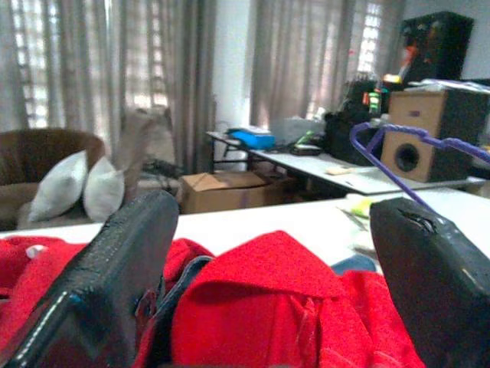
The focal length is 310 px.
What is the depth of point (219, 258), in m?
0.202
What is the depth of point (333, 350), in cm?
18.5
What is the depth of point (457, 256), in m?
0.065
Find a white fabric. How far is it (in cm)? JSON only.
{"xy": [50, 197], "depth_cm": 120.5}
